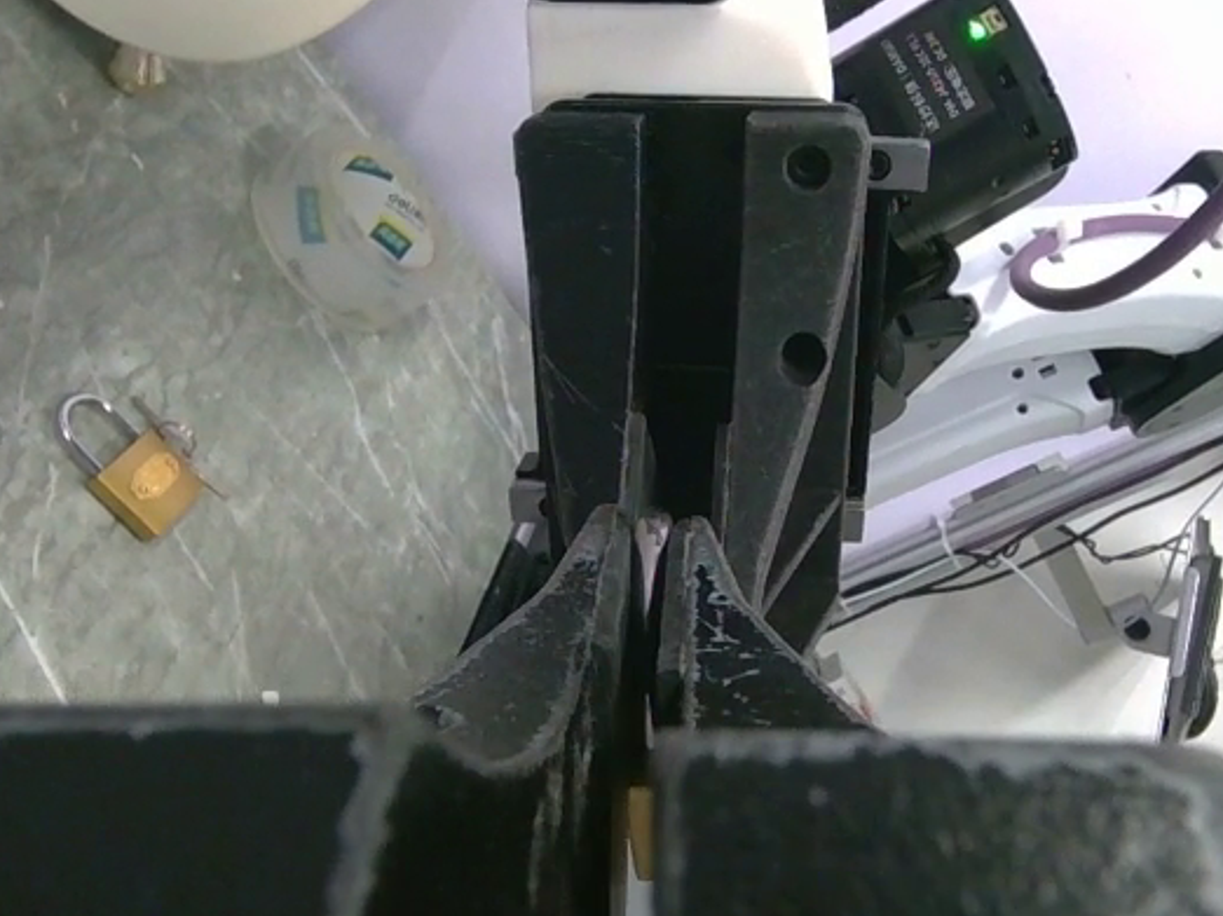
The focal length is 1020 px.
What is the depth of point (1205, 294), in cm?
41.7
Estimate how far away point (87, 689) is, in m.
0.336
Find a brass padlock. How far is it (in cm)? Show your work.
Pixel: (144, 483)
Opposite edges: (64, 401), (180, 517)
Size in pixels = sqrt((180 - 64)^2 + (517 - 401)^2) = 164 px
Real size ≈ 6.1 cm
Depth = focal length * real size / size in pixels = 1020 * 6.1 / 164 = 37.9 cm
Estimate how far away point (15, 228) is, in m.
0.396
